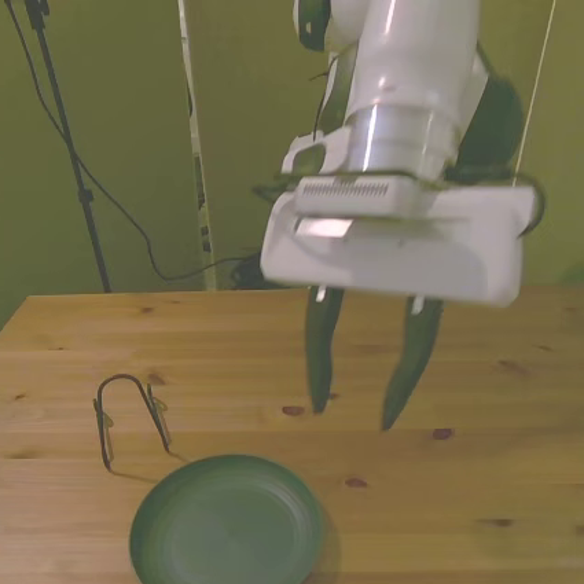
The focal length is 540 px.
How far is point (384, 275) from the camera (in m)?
0.39
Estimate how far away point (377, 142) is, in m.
0.37
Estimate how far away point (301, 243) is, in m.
0.43
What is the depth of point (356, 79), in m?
0.41
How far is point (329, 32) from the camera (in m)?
0.77
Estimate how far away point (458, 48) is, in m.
0.37
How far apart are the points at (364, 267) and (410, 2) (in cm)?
18.4
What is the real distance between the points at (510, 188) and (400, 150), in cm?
7.7
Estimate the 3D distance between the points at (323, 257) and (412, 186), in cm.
8.3
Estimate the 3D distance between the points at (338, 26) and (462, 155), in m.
0.27
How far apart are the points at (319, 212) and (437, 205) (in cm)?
9.5
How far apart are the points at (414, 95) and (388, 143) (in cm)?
3.7
